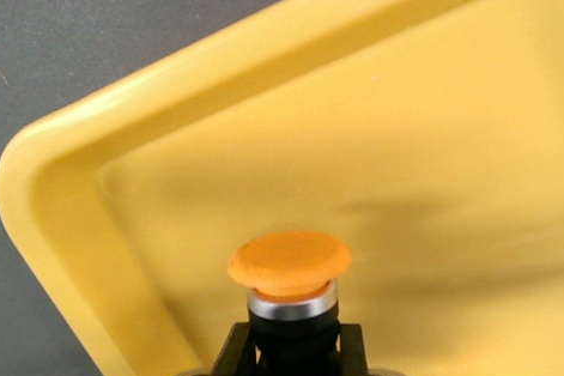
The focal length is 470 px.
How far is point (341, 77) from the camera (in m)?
0.17
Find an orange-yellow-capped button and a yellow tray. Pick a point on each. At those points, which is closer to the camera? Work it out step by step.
Orange-yellow-capped button: at (287, 264), depth ≈ 14.5 cm
Yellow tray: at (470, 107), depth ≈ 17.1 cm
Compare the depths: 14.5 < 17.1
Closer: orange-yellow-capped button
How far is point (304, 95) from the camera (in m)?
0.18
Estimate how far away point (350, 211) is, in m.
0.19
